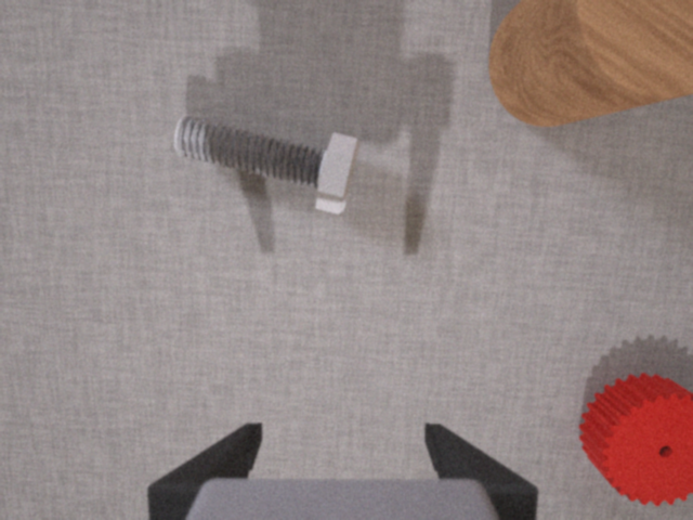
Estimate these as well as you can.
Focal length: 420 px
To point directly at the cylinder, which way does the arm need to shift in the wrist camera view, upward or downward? up
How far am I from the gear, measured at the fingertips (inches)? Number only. 5.1
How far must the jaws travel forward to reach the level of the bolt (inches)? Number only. 1.1
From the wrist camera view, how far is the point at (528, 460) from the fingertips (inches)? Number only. 4.4
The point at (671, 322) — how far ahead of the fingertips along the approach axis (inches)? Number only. 1.9
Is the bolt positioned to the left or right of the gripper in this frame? left
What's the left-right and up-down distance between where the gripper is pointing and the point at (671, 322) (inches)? 5.6 to the right, 0.9 up
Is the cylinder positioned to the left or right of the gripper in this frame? right
